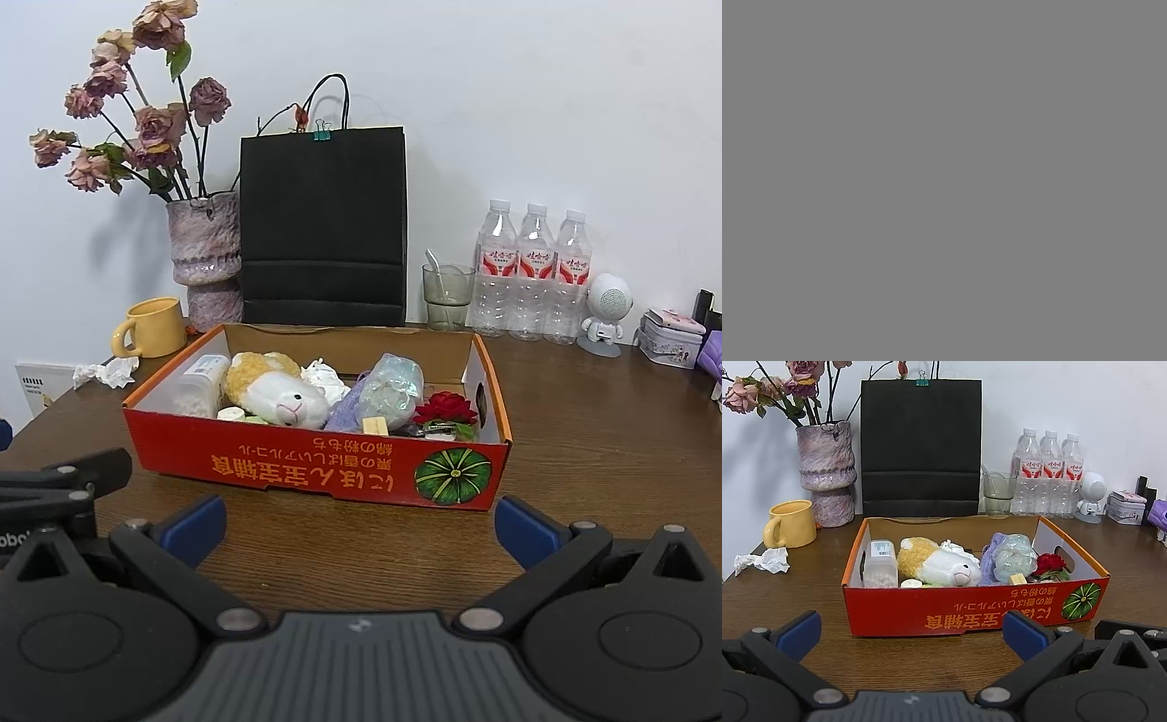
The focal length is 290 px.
**Question:** How far does the yellow mug at (792, 524) lie from the point of view of this shot?
**Answer:** 50.4 cm

**Question:** How much farther from the camera is the black paper bag at (921, 447) than the red-orange cardboard box at (952, 611)?
**Answer:** 26.2 cm

**Question:** Is the gap between the camera and the yellow-white plush toy at (937, 562) smaller than 90 cm?
**Answer:** Yes

**Question:** Any idea how far the yellow mug at (792, 524) is from the black paper bag at (921, 447)?
**Answer:** 30.5 cm

**Question:** Is the point at (1139, 489) at less than 50 cm from the camera?
**Answer:** No

**Question:** I want to know how far the crumpled tissue at (763, 560) is from the camera.
**Answer:** 44.4 cm

**Question:** Judge whether the point at (733, 626) lies more than 20 cm away from the camera.
**Answer:** Yes

**Question:** How far does the point at (797, 642) lie from the point of view of this shot?
**Answer:** 10.6 cm

